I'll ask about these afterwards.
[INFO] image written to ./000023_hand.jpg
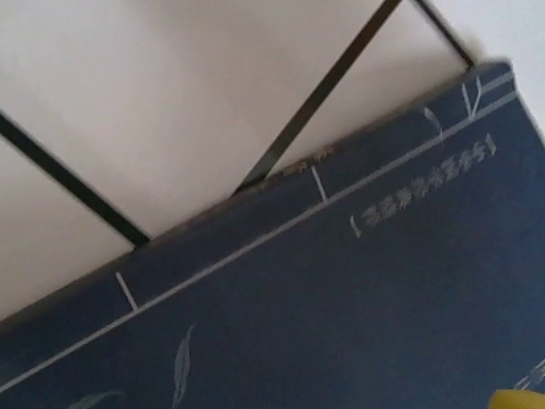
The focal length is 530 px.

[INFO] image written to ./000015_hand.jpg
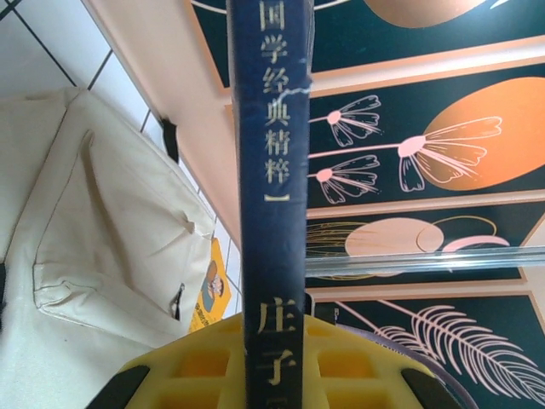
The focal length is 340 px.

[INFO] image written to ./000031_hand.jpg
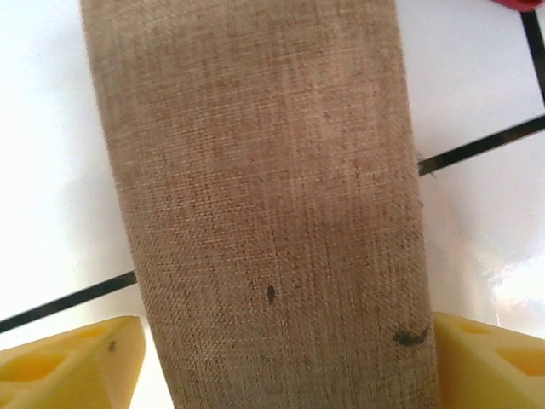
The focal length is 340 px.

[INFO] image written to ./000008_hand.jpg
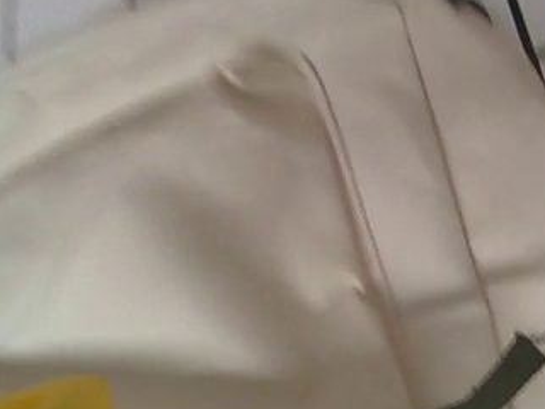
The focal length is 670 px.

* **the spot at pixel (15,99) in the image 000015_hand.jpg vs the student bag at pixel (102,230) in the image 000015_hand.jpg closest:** the spot at pixel (15,99) in the image 000015_hand.jpg
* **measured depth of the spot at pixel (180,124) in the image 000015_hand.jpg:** 59.2 centimeters
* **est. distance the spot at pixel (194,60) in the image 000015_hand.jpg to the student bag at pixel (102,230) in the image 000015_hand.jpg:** 28.9 centimeters
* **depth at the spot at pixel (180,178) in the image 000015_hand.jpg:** 46.3 centimeters
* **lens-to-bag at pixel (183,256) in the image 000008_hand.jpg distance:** 22.7 centimeters
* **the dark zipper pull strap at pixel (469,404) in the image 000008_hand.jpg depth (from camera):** 17.2 centimeters
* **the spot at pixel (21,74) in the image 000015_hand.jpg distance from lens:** 30.8 centimeters
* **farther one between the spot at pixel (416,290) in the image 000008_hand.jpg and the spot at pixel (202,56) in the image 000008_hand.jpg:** the spot at pixel (202,56) in the image 000008_hand.jpg
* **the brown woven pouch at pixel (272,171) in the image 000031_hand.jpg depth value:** 6.3 centimeters
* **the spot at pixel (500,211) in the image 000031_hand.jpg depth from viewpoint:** 9.4 centimeters
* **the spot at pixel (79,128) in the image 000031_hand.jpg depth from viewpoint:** 9.5 centimeters
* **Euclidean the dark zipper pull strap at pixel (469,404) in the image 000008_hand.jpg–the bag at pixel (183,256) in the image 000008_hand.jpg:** 10.3 centimeters
